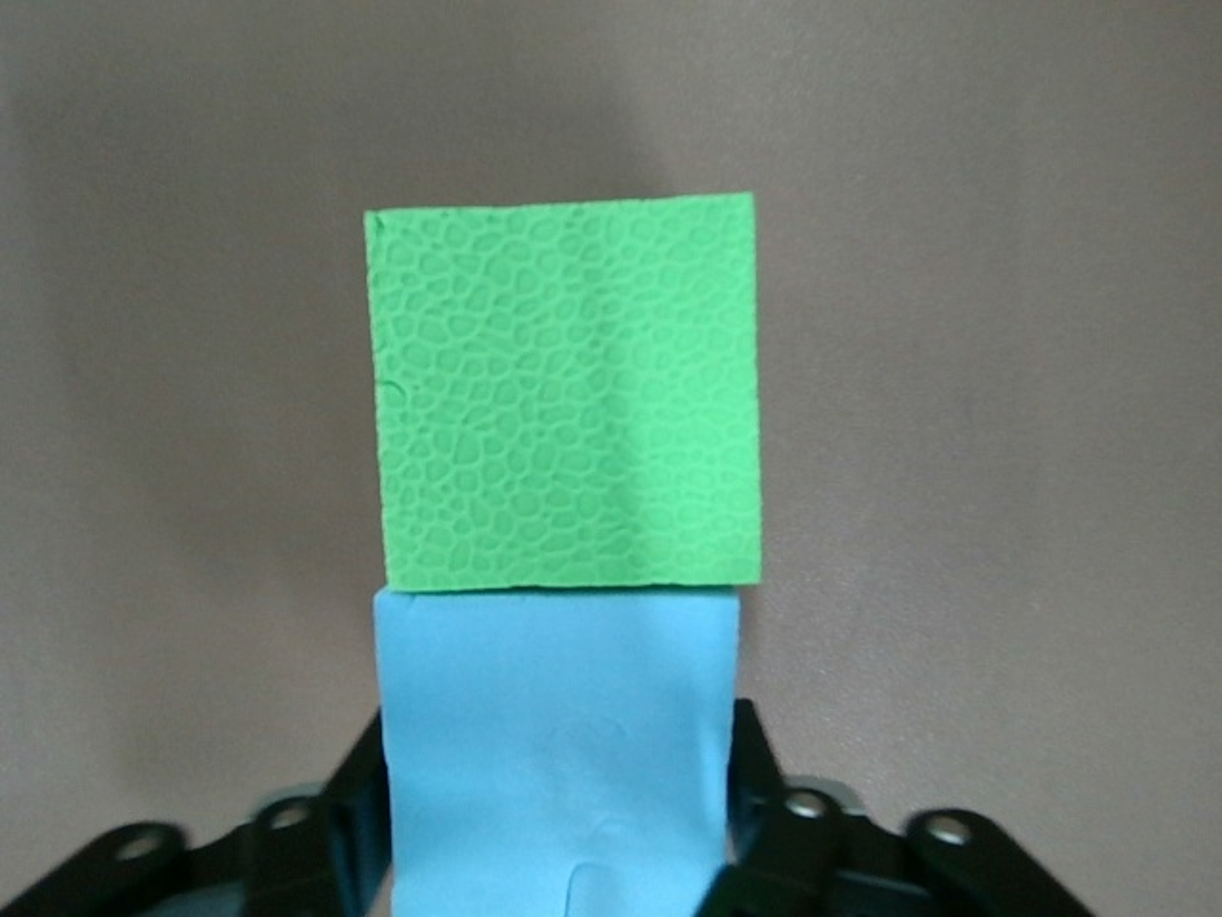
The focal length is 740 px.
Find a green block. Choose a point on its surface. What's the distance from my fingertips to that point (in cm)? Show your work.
Where the fingertips would meet: pixel (567, 730), depth ≈ 16.4 cm
Green block: pixel (566, 344), depth ≈ 11.1 cm
Ahead = object depth - fingertip depth = 11.1 - 16.4 = -5.3 cm
Right of the fingertips ≈ 0.3 cm
Down from the fingertips ≈ -7.7 cm
Total distance = √(ahead² + right² + down²) = √((-5.3)² + 0.3² + (-7.7)²) = 9.4 cm
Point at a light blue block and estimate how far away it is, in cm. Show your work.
Location: (558, 721)
Opposite edges: (386, 752), (726, 752)
Size in pixels = 726 - 386 = 340 px
Real size ≈ 5.5 cm
Distance = focal length × real size / size in pixels = 740 × 5.5 / 340 = 12.0 cm
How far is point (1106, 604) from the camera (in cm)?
17.5
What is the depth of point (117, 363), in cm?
17.6
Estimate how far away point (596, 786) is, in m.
0.12
